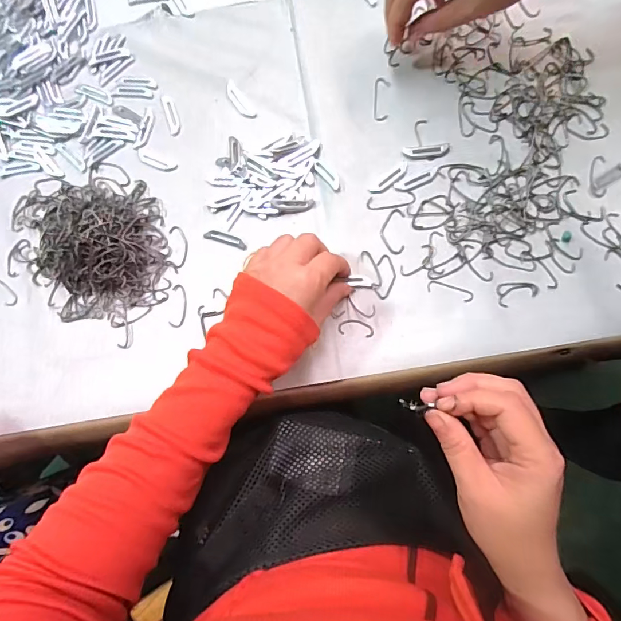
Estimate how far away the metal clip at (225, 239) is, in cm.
40.0
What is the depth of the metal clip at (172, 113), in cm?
42.2
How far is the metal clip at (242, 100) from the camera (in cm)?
41.4
